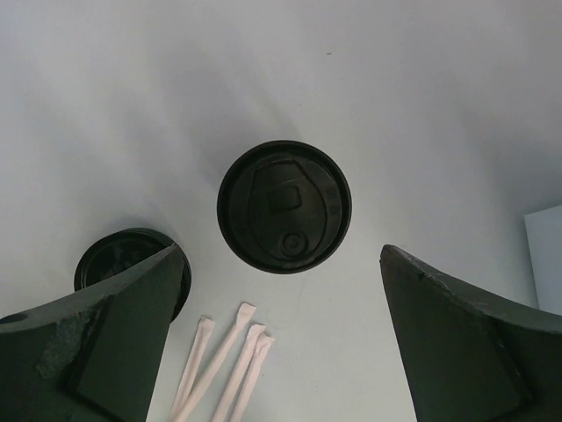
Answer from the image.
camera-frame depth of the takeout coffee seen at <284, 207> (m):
0.21
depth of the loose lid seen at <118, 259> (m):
0.28
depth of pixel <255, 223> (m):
0.21
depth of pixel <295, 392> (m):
0.34
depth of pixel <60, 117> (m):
0.29
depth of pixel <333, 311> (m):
0.33
